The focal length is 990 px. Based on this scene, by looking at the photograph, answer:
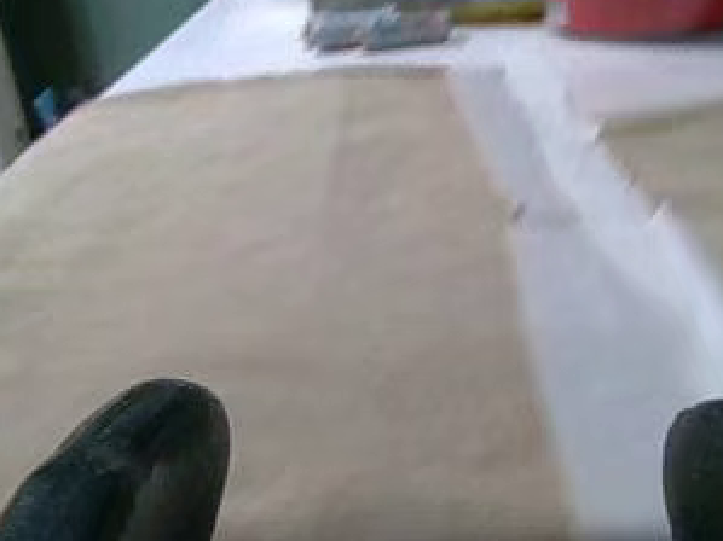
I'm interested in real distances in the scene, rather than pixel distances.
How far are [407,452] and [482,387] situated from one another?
0.025 metres

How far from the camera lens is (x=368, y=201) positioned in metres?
0.278

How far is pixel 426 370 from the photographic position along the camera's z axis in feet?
0.609

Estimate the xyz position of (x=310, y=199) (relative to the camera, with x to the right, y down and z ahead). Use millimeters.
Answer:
(-14, -20, 285)

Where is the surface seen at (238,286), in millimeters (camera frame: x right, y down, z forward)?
(-29, 4, 231)

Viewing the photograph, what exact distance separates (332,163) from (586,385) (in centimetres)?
15.8

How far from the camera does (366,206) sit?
0.900ft

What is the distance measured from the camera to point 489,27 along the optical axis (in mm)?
494

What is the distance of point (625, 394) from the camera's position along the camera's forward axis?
0.564 ft

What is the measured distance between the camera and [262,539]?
0.143 metres

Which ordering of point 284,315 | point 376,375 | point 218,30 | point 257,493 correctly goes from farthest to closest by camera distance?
point 218,30, point 284,315, point 376,375, point 257,493

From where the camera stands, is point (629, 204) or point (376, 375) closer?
point (376, 375)

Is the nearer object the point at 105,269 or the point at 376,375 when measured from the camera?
the point at 376,375

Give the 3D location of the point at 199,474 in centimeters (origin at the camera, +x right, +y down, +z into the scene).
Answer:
(-1.6, 2.0, 9.4)

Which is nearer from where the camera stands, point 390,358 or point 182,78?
point 390,358

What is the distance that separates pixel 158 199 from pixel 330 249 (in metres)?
0.077

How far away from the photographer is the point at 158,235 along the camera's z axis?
0.269 metres

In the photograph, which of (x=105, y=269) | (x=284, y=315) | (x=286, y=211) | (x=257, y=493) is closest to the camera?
(x=257, y=493)

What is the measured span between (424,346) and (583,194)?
0.098 meters

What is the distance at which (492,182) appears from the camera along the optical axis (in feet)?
0.934

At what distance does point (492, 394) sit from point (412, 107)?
211 mm

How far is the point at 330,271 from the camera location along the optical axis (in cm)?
23.5

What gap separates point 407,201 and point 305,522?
14.4cm
